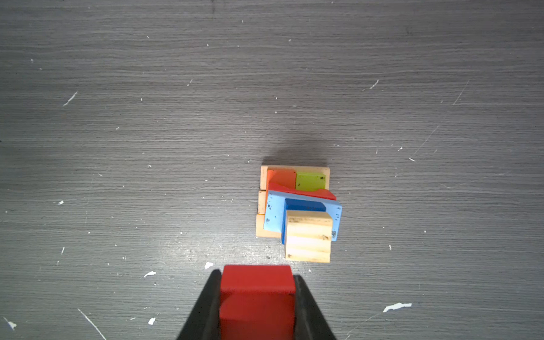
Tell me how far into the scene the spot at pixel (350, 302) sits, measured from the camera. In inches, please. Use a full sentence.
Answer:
The spot at pixel (350, 302) lies at roughly 10.1 inches from the camera.
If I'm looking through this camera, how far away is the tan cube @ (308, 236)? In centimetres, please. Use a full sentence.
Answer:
Looking through the camera, the tan cube @ (308, 236) is about 14.0 centimetres away.
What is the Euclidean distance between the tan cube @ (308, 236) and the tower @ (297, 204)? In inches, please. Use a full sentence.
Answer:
From the tan cube @ (308, 236) to the tower @ (297, 204) it is 1.0 inches.
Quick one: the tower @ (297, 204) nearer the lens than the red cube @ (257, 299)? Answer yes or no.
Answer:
no
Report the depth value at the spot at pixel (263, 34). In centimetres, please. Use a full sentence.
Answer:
The spot at pixel (263, 34) lies at roughly 21.6 centimetres from the camera.
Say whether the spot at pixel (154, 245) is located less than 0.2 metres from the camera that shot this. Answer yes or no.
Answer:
no
